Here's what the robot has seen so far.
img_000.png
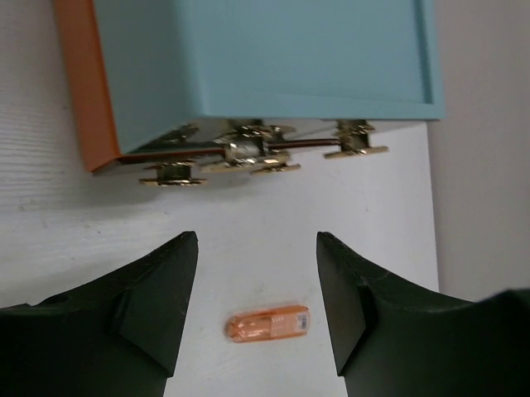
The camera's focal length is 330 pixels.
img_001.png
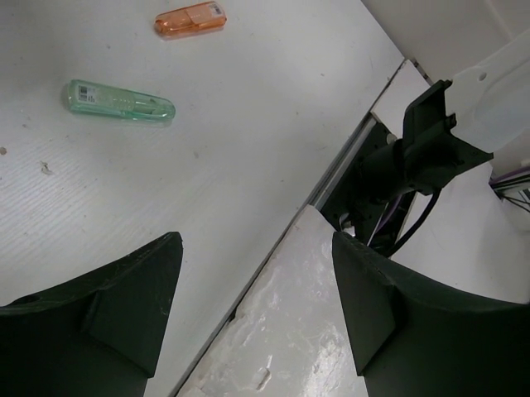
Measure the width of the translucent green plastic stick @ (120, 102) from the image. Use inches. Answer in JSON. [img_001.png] {"answer_in": 1.0}
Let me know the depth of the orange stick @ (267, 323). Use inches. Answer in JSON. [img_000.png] {"answer_in": 10.6}
